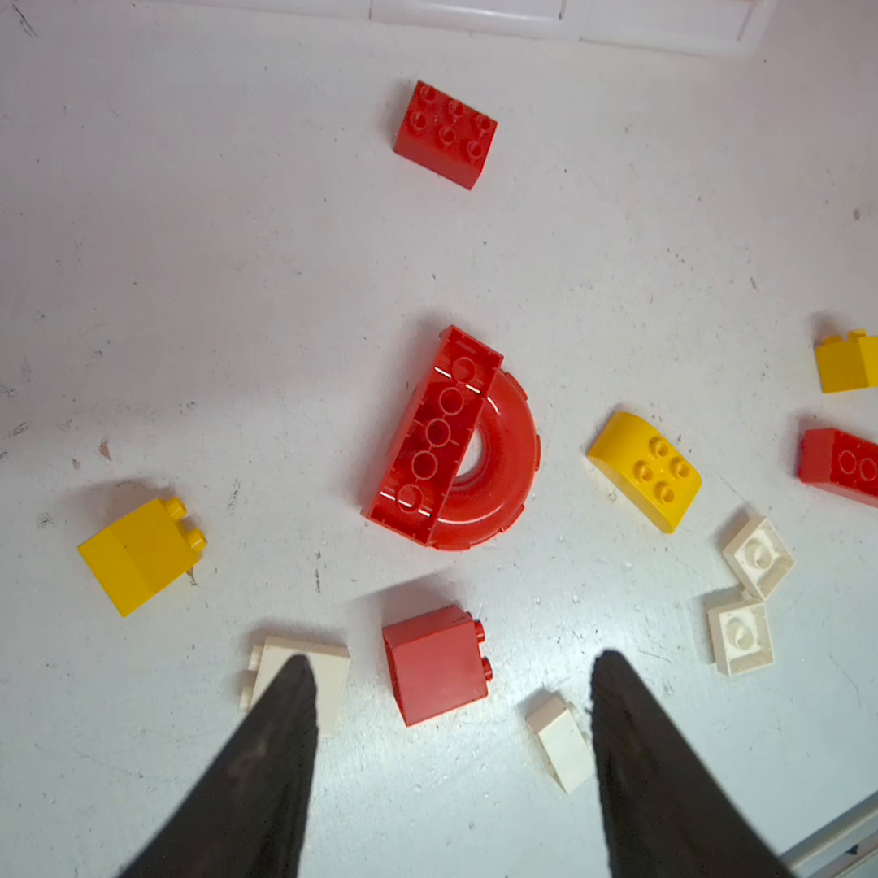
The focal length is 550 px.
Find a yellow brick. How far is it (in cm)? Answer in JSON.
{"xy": [634, 456], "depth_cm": 29.2}
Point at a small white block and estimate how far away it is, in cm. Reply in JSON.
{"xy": [553, 723], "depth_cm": 26.5}
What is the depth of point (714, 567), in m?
0.315
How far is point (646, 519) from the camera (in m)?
0.307
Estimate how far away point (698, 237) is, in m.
0.344
